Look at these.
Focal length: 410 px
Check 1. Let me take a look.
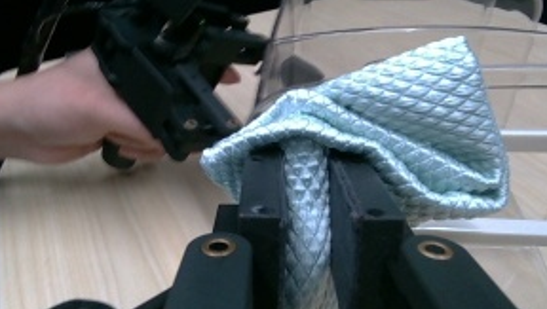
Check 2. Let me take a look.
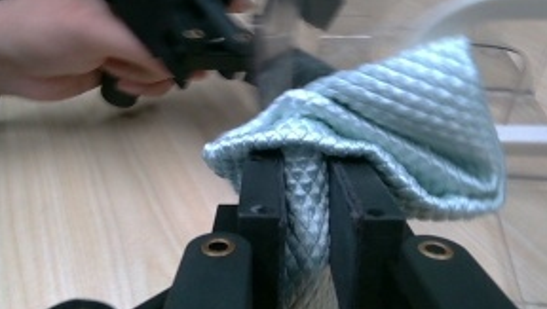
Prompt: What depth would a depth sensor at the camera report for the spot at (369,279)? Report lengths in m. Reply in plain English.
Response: About 0.072 m.

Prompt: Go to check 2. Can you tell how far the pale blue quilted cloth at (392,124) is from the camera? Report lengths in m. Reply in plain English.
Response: Depth: 0.094 m.

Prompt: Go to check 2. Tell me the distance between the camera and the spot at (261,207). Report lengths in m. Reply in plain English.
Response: 0.074 m.

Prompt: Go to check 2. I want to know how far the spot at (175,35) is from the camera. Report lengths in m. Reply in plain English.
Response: The depth is 0.167 m.

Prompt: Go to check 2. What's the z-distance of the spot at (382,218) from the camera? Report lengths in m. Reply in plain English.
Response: I'd say 0.070 m.

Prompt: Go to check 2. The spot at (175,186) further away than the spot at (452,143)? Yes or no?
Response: yes

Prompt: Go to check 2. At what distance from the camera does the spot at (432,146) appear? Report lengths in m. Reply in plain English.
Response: It's about 0.096 m away.

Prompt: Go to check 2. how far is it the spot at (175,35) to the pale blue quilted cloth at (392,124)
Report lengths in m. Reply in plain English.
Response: Roughly 0.107 m.

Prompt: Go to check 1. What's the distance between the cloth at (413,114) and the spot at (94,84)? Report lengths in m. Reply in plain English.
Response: They're about 0.175 m apart.

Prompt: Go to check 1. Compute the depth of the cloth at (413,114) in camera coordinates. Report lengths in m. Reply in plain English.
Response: The cloth at (413,114) sits about 0.095 m away.

